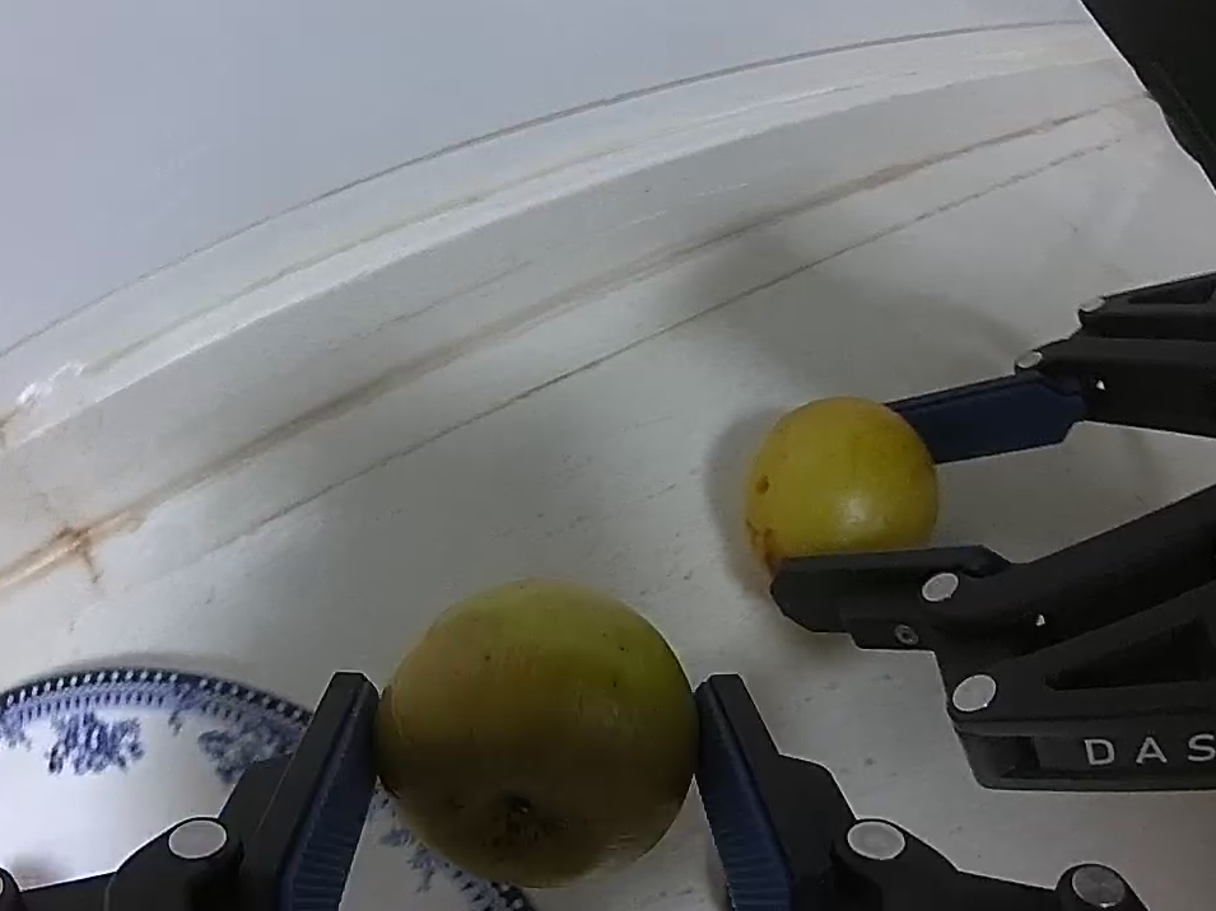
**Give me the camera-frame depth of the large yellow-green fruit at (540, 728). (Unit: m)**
About 0.096 m.

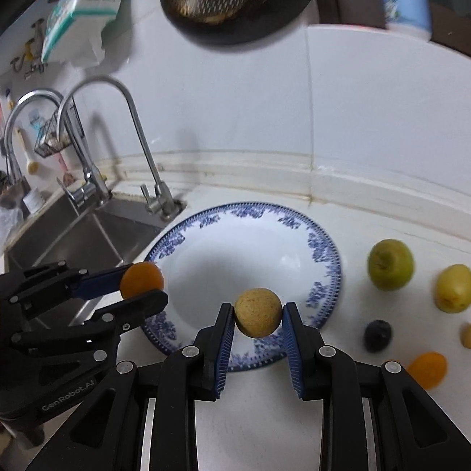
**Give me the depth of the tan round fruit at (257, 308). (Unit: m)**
About 0.107 m.

